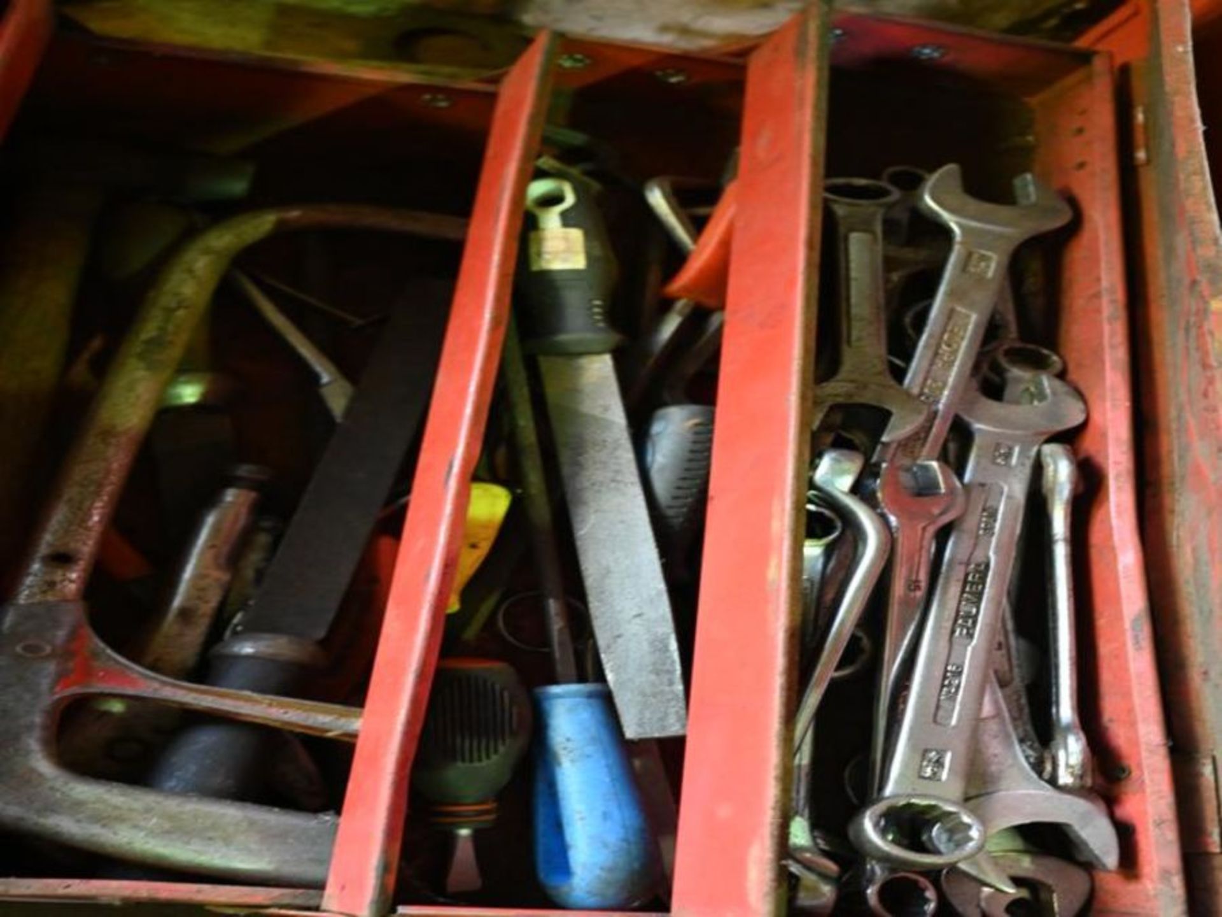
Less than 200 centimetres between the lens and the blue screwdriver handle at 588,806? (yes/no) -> yes
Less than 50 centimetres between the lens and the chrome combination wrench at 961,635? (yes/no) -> no
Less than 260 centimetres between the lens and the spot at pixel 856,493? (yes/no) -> yes
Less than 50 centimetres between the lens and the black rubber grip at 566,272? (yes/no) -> no
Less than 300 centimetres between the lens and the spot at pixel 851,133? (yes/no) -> yes
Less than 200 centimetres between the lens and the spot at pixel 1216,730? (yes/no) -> yes
